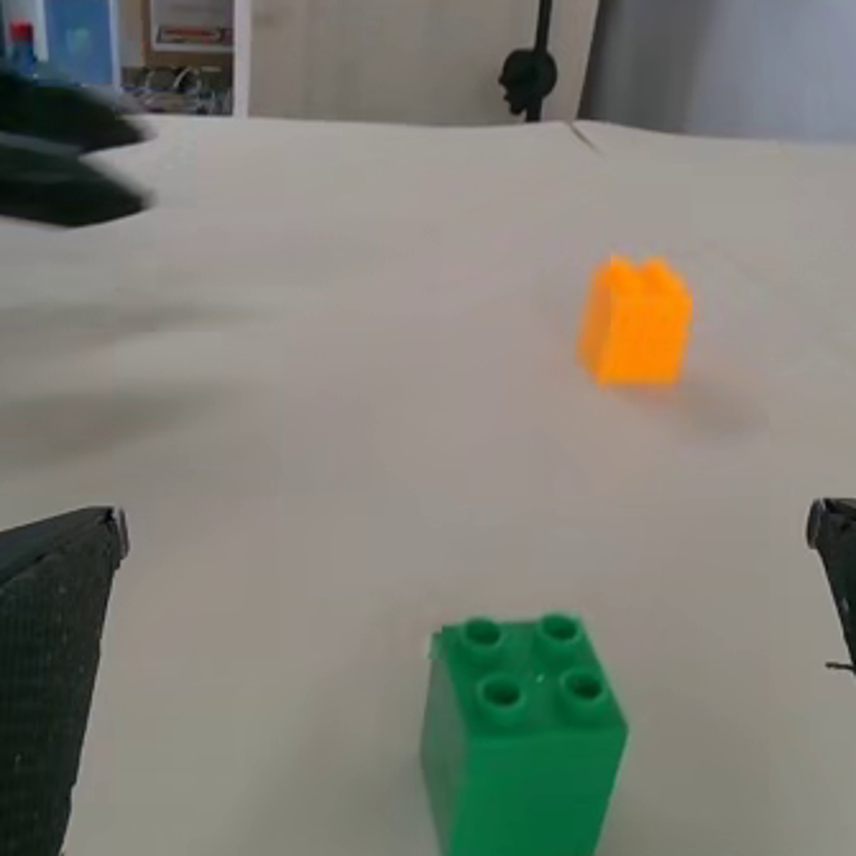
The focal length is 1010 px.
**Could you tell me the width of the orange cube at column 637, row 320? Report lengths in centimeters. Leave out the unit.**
3.9

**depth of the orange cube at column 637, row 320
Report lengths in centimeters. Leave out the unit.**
37.5

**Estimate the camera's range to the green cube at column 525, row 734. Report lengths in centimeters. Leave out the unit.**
18.2

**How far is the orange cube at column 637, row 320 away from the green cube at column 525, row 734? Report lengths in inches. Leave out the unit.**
8.9

